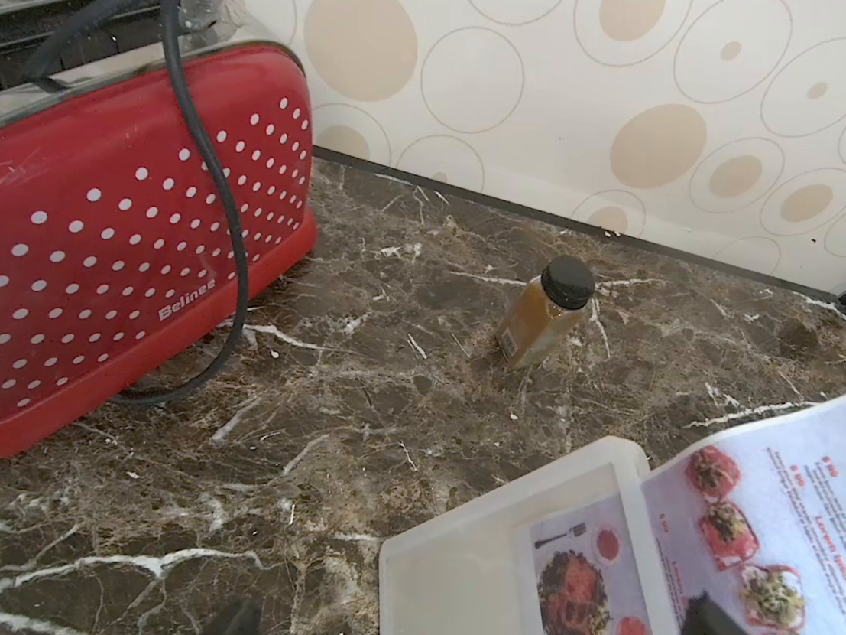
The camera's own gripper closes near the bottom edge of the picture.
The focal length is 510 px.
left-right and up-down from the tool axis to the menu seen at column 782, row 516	Right by 0.104 m, then down by 0.038 m
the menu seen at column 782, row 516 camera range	0.170 m
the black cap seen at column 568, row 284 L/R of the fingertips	Right
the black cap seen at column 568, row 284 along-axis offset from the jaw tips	0.318 m
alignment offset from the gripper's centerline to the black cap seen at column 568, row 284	Right by 0.080 m, then down by 0.060 m
